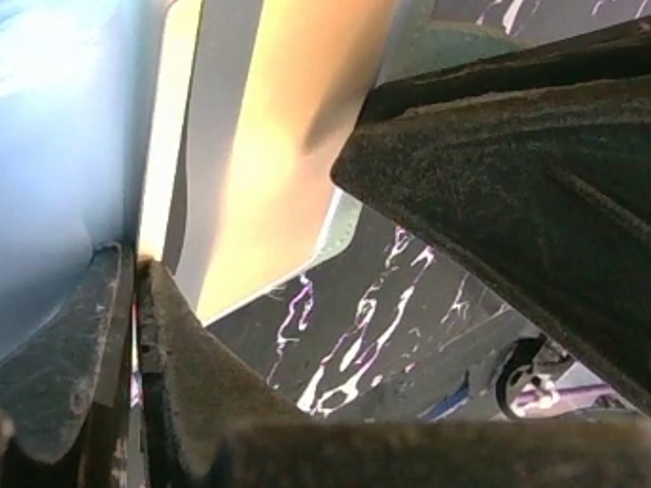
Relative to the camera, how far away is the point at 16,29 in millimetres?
95

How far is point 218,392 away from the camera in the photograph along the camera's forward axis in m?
0.085

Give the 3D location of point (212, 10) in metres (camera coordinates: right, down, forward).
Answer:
(-0.016, -0.034, 0.115)

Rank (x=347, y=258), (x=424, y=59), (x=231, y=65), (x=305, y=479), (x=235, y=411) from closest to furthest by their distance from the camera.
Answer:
(x=305, y=479) < (x=235, y=411) < (x=231, y=65) < (x=424, y=59) < (x=347, y=258)

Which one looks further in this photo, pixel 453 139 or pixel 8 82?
pixel 453 139

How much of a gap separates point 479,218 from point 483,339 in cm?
25.2

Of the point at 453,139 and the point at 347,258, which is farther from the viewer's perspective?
the point at 347,258

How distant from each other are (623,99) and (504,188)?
2.3 cm

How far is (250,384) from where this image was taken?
3.50 inches

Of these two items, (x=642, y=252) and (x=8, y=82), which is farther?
(x=642, y=252)

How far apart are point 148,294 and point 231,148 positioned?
1.24 inches

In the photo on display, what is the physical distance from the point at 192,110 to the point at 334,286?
0.377 feet

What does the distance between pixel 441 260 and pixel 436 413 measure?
0.158 metres

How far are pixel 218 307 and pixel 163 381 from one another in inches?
3.68

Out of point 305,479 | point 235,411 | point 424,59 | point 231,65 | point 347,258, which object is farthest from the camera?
point 347,258

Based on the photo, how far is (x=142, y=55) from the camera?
0.112 m

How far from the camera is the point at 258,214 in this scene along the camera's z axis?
162 millimetres

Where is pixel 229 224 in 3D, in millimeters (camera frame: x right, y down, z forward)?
(-18, -4, 155)

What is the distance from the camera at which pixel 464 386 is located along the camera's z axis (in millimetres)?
428

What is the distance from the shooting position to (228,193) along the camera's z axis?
0.148 meters

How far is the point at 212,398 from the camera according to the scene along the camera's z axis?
0.273 feet

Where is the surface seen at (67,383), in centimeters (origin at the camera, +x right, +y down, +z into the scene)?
(-2.7, 1.5, 8.4)

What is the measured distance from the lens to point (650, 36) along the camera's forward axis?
15.0 cm
